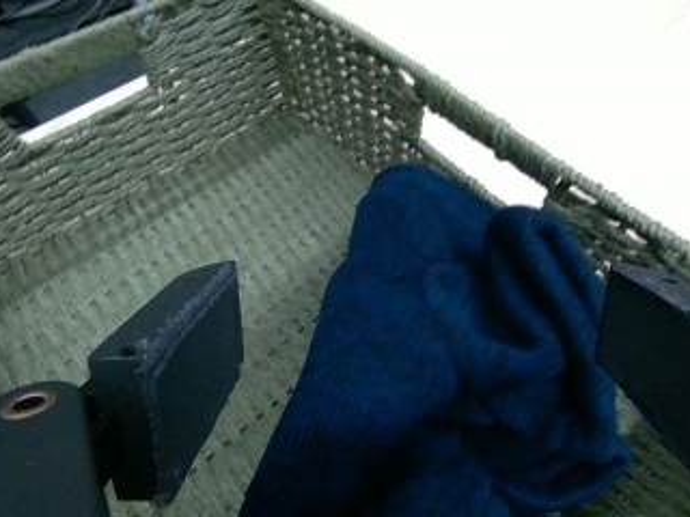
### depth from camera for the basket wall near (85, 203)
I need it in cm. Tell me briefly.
33.0 centimetres.

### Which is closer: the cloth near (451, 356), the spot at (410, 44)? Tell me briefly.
Looks like the cloth near (451, 356).

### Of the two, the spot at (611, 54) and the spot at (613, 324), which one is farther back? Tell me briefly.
the spot at (611, 54)

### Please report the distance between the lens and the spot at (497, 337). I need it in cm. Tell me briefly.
14.4 centimetres or so.

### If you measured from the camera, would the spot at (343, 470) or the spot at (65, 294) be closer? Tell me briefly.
That's the spot at (343, 470).

